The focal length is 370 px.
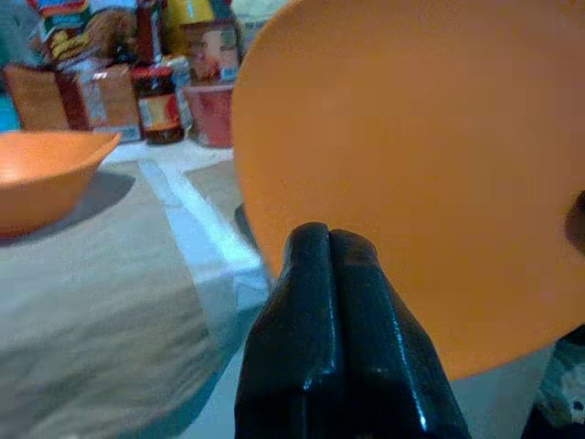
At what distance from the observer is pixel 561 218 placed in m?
0.180

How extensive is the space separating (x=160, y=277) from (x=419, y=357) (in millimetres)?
208

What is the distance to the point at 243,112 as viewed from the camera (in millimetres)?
235

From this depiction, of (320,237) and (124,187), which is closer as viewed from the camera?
(320,237)

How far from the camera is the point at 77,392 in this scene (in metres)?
0.217

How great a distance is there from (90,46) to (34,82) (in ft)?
0.293

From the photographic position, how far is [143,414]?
0.799ft

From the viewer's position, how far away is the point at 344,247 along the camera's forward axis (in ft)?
0.272

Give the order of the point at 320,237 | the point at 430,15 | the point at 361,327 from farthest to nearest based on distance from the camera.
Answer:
the point at 430,15, the point at 320,237, the point at 361,327

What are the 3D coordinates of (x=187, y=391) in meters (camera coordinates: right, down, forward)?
(-0.075, 0.119, 0.252)

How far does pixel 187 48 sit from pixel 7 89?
24.6 centimetres

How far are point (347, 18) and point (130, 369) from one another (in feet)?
0.799

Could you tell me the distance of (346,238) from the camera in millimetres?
88

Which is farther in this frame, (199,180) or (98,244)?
(199,180)

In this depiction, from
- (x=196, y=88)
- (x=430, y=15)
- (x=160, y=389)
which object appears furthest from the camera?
(x=196, y=88)

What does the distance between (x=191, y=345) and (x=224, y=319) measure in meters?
0.026

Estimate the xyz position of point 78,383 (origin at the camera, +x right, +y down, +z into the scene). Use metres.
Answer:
(-0.129, 0.097, 0.215)

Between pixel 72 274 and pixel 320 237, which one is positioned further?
pixel 72 274

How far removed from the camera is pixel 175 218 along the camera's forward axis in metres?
0.311

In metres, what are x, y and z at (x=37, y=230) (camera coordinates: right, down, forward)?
(-0.216, 0.010, 0.305)

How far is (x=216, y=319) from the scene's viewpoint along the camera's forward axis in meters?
0.242

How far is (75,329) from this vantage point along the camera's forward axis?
20.5 cm

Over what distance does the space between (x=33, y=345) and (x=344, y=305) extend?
20.6cm
